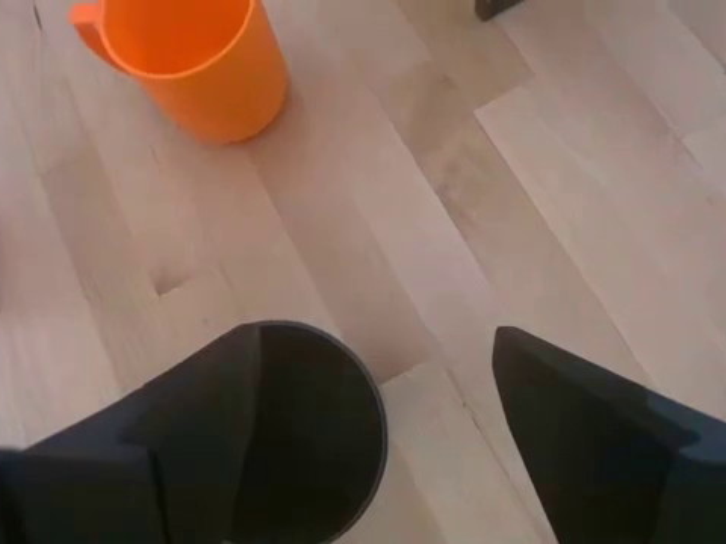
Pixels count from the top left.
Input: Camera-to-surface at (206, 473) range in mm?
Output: Approximately 71 mm.
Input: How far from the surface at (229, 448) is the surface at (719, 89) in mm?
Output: Approximately 347 mm.
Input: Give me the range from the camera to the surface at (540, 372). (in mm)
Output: Approximately 88 mm.
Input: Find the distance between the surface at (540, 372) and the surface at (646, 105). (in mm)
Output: Approximately 280 mm.
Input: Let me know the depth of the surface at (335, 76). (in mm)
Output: Approximately 326 mm.
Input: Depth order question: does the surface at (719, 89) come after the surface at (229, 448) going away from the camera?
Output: Yes.
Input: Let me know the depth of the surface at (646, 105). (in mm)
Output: Approximately 300 mm.
